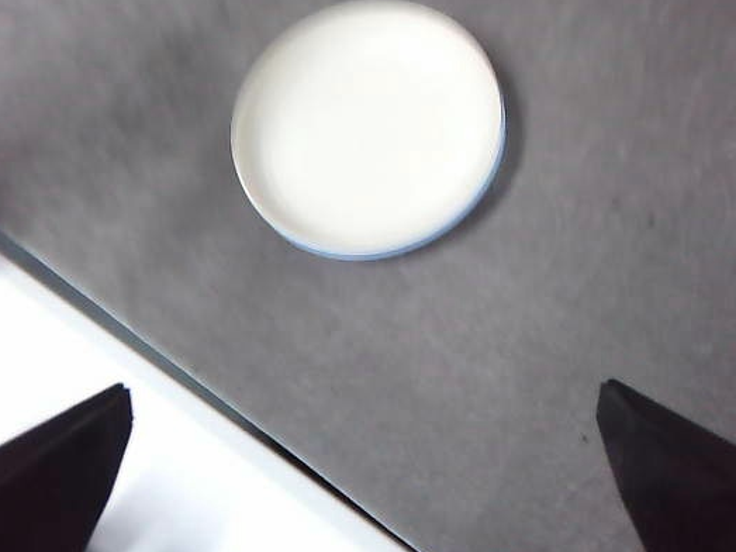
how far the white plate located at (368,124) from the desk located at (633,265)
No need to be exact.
About 22 cm.
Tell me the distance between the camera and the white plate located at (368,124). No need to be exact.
About 49 cm.
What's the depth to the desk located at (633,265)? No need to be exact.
About 41 cm.
